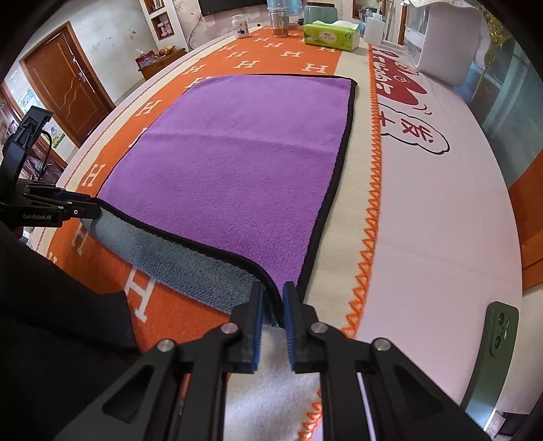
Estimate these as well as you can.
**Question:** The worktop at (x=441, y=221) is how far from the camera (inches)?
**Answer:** 6.0 inches

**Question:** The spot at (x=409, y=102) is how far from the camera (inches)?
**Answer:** 9.3 inches

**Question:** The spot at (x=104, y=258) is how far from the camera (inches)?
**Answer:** 6.8 inches

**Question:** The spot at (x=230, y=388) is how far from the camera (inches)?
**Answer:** 4.6 inches

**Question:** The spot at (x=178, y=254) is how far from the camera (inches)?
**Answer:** 6.3 inches

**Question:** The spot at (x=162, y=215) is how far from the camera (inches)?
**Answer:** 7.1 inches

